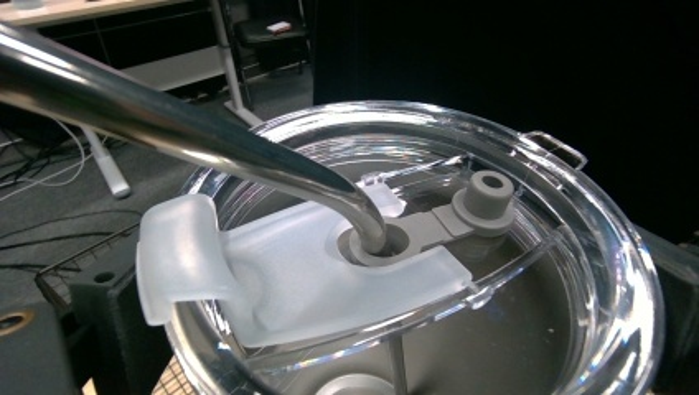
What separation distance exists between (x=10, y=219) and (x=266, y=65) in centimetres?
170.0

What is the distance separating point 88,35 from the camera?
5.325 ft

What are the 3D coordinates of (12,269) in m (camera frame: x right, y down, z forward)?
(-1.228, 0.259, 1.295)

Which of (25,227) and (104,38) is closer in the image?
(25,227)

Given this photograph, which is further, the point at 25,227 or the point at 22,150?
the point at 22,150

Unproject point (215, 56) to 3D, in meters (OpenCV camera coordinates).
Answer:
(-0.759, -0.799, 2.012)

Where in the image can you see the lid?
(460,247)

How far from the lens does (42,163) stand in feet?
5.94

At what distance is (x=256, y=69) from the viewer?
2.53m

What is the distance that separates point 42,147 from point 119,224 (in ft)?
2.91

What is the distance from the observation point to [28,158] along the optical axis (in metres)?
1.85

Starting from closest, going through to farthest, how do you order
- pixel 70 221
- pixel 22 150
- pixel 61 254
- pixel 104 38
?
pixel 61 254 < pixel 70 221 < pixel 104 38 < pixel 22 150

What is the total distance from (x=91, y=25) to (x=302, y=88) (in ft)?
3.83

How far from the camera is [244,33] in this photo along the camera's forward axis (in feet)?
6.85

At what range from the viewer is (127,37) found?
1734 millimetres

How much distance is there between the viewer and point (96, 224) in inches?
57.70

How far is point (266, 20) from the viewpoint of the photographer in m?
2.19

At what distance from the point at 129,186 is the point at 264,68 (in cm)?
132.6

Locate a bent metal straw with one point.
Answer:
(165, 124)
